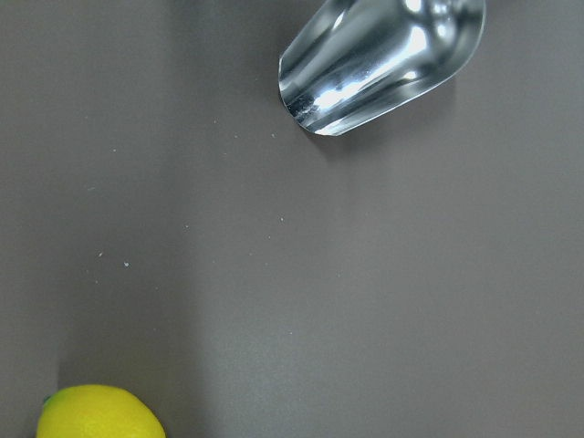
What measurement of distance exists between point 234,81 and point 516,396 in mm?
337

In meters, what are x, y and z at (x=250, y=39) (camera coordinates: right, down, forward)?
(-0.032, -0.132, 0.313)

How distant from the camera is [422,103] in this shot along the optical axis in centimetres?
32.5

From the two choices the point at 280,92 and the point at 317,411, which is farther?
the point at 317,411

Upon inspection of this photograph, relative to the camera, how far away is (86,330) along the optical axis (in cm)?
31.0

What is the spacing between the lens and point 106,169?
12.06 inches

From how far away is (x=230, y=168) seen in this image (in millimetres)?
314

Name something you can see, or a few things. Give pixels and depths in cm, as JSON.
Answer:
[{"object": "metal scoop", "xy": [383, 60], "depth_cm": 29.9}]

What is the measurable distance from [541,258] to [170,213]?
29.5cm

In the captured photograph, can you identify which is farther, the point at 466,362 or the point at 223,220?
the point at 466,362

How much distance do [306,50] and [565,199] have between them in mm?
238

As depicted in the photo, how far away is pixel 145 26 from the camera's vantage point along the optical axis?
305mm

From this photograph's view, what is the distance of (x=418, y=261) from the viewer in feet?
1.084

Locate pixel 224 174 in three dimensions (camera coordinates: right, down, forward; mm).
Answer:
(-51, -32, 314)

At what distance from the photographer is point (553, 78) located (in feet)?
1.098

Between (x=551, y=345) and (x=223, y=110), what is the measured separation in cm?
32.3

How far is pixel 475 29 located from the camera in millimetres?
289
